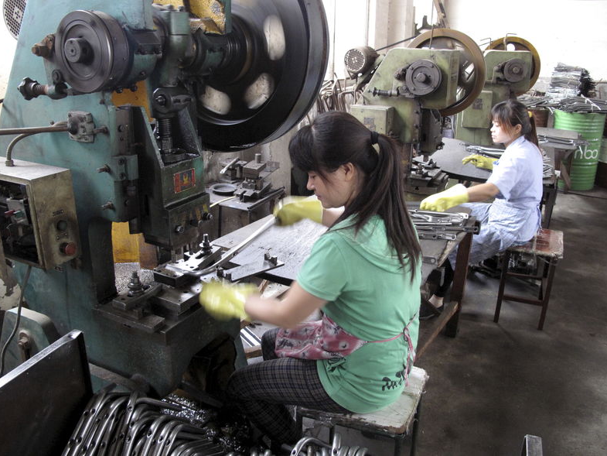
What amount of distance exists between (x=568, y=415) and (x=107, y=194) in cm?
209

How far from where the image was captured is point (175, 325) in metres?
1.33

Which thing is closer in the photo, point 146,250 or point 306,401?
point 306,401

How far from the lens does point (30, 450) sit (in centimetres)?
125

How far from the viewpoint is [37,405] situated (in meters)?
1.23

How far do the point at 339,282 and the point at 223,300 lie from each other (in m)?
0.32

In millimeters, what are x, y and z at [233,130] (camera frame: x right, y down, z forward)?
(-216, -299, 1621)

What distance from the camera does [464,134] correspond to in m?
3.94

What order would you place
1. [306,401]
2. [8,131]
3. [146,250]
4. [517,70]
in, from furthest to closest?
[517,70], [146,250], [306,401], [8,131]

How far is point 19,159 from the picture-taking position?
138cm

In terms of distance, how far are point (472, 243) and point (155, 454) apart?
6.77ft

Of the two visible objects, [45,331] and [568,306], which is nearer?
[45,331]

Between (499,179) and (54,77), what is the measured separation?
211 cm

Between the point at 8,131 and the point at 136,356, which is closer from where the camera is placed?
the point at 8,131

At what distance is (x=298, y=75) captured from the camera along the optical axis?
1.48 m

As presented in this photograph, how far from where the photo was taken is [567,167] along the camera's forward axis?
5.37 metres

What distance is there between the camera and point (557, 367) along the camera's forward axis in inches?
102

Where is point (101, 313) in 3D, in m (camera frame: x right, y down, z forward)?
(-0.54, 0.23, 1.41)

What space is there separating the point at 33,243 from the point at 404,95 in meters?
1.98

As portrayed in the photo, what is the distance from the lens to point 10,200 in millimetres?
1220

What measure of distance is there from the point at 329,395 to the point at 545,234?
82.9 inches

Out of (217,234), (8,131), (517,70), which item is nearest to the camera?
(8,131)

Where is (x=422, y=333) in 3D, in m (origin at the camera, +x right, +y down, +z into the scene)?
(0.56, 0.49, 2.49)
